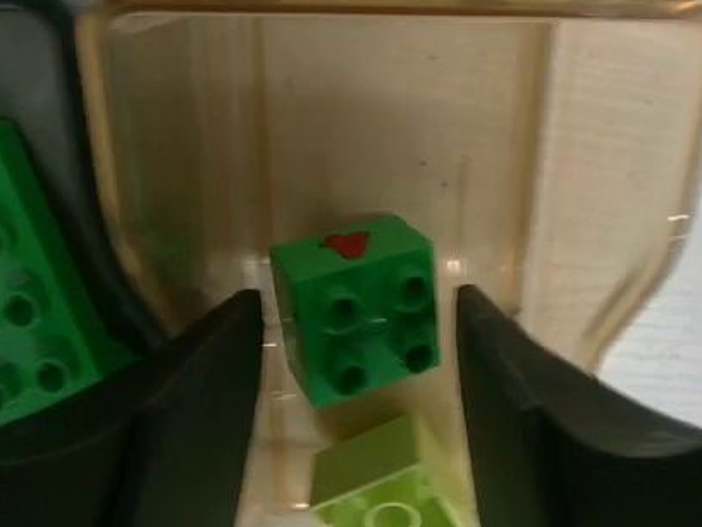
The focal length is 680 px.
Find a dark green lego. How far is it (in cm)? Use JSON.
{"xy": [357, 285], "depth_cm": 13.7}
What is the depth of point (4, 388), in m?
0.147
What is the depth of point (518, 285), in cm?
17.0
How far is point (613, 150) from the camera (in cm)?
15.6
